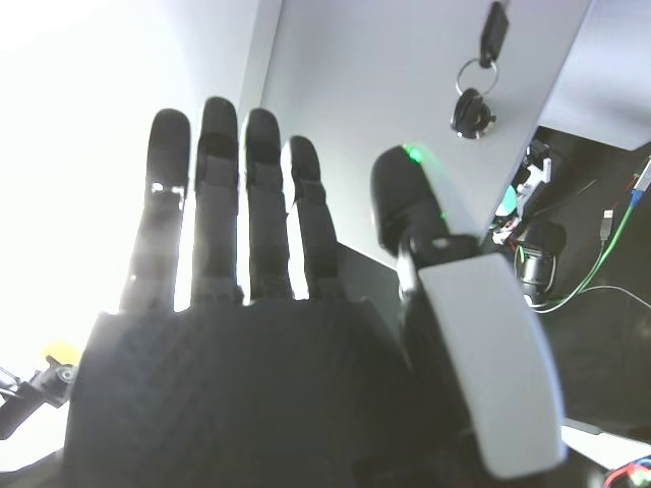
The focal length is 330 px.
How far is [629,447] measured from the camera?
36.8 centimetres

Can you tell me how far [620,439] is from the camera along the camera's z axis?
0.38m

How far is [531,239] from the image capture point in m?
0.53

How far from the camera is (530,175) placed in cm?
49.7

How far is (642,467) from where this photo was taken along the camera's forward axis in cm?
26.2
